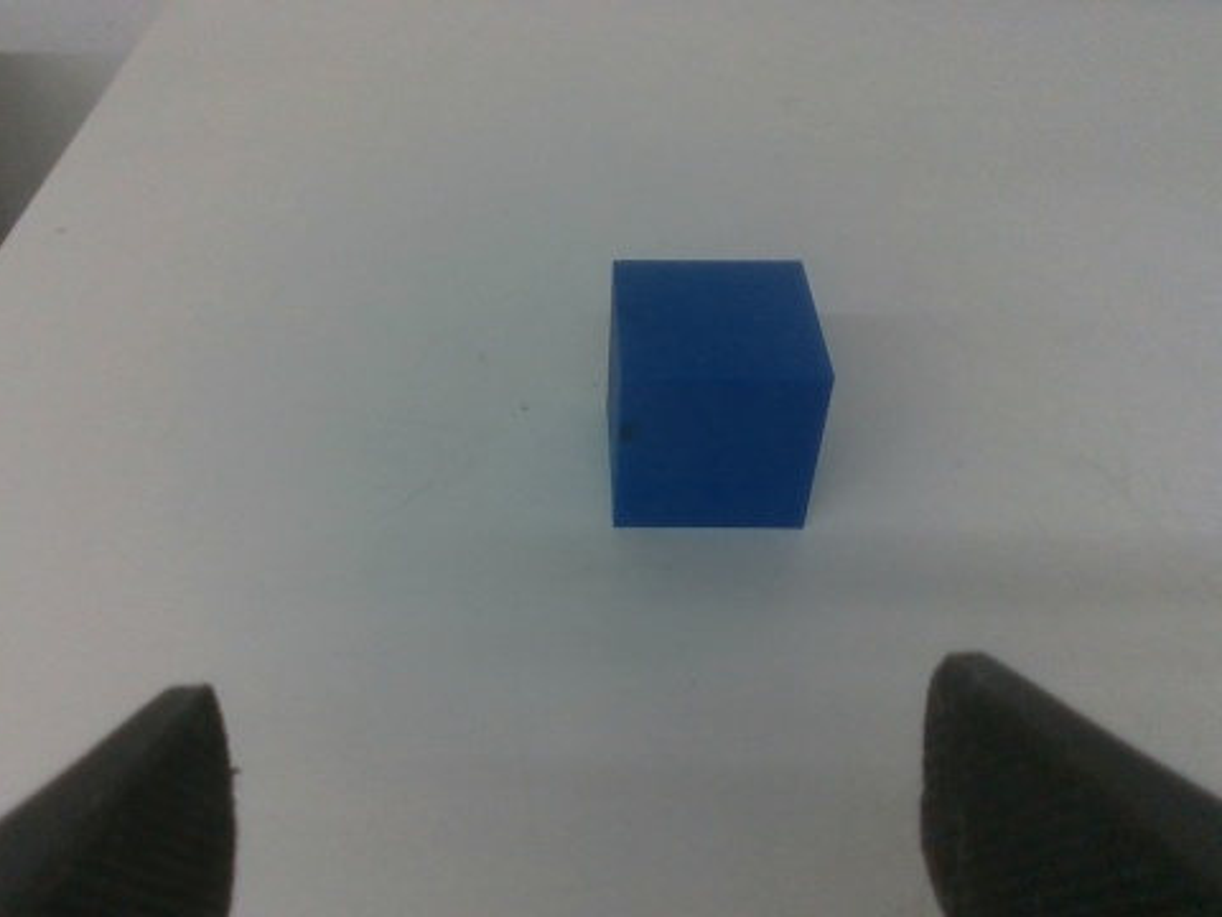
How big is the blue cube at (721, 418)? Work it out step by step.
True span ≈ 6.5 cm
Opposite edges: (721, 263), (721, 526)
Span in pixels = 526 - 263 = 263 px
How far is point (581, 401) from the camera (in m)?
0.330
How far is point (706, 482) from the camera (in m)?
0.278
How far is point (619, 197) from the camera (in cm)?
41.3
